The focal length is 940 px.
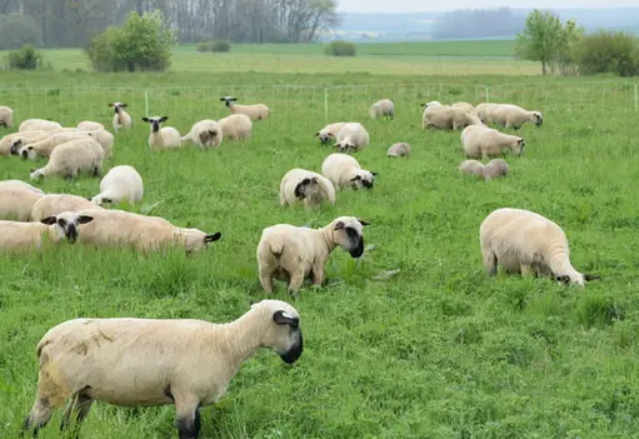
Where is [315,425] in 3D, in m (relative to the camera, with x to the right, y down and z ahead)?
(-0.03, 1.66, 7.51)

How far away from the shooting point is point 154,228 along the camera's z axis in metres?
13.6

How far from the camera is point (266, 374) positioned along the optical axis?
867 centimetres

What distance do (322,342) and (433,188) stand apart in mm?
9489

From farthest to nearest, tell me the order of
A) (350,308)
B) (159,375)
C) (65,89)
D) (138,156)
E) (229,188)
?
1. (65,89)
2. (138,156)
3. (229,188)
4. (350,308)
5. (159,375)

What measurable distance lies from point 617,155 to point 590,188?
4433 mm

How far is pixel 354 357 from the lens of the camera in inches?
357

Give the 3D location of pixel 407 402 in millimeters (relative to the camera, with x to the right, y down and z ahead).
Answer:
(741, 1546, 7896)

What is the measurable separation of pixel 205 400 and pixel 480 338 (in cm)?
346

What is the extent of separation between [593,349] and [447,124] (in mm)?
19706

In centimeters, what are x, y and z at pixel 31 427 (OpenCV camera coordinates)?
(-217, 157, 712)

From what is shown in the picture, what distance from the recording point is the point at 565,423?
725cm

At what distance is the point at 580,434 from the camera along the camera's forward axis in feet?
23.1

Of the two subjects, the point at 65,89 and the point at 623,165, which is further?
the point at 65,89

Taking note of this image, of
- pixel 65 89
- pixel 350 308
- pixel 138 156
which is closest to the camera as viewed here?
pixel 350 308

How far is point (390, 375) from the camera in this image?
8408 mm

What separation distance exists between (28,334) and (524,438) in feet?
17.1

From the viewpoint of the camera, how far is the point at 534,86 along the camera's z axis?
42476 mm

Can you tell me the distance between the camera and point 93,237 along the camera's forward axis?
13451mm

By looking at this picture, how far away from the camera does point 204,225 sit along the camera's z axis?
15.2m

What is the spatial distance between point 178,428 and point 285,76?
1916 inches

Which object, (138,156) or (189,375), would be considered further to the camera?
(138,156)

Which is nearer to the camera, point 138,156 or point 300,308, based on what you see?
point 300,308
